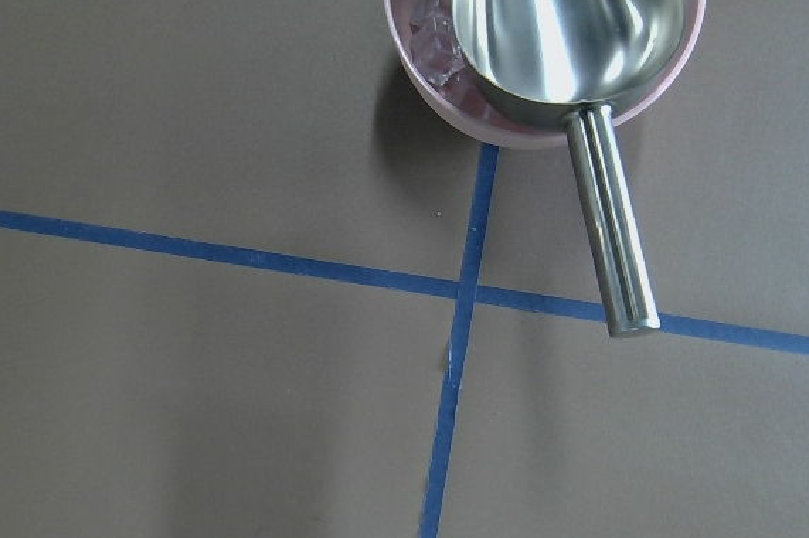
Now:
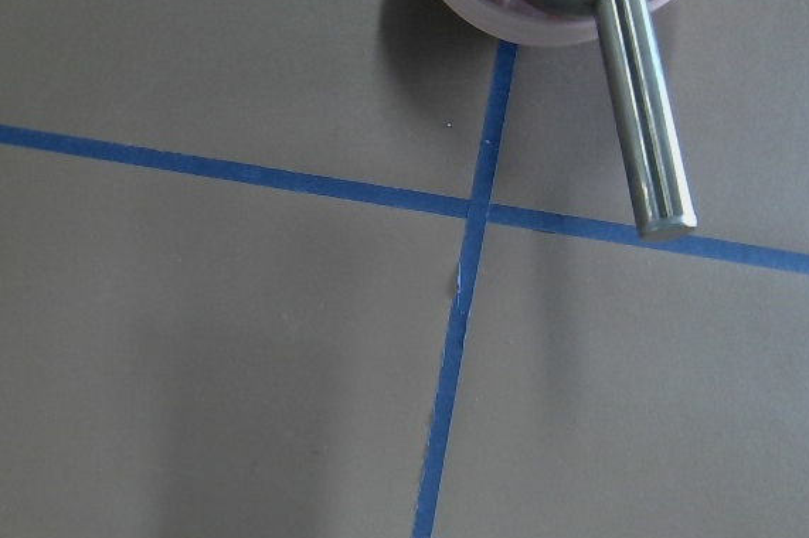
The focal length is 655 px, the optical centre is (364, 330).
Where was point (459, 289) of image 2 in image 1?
[450, 364]
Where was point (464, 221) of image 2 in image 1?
[453, 301]
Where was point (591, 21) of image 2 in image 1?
[564, 137]
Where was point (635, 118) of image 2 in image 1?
[604, 233]
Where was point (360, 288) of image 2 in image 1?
[358, 364]
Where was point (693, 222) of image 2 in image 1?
[657, 324]
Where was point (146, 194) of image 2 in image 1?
[159, 278]
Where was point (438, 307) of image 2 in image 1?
[431, 382]
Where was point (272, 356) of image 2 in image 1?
[277, 428]
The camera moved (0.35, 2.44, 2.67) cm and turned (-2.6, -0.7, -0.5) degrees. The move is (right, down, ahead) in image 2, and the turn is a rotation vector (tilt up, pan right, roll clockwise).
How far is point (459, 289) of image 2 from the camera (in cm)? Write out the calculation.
Match in image 1: (450, 364)
Lens distortion: small
With the camera's turn undone = (450, 364) rotated by (2.6, 0.7, 0.5) degrees = (458, 335)
Disparity in y = 335 - 289 = 46 px
Pixels from centre = 335 - 330 = 5 px
Depth = (focal length × move down - pixels from centre × move ahead) / disparity = (655 × 2.44 - 5 × 2.67) / 46 = (1598.2 - 13.35) / 46 = 1584.85 / 46 = 34.5 cm
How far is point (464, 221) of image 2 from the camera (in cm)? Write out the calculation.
Match in image 1: (453, 301)
Lens distortion: small
With the camera's turn undone = (453, 301) rotated by (2.6, 0.7, 0.5) degrees = (462, 272)
Disparity in y = 272 - 221 = 51 px
Pixels from centre = 272 - 330 = -58 px
Depth = (focal length × move down - pixels from centre × move ahead) / disparity = (655 × 2.44 - (-58) × 2.67) / 51 = (1598.2 - (-154.86)) / 51 = 1753.06 / 51 = 34.4 cm
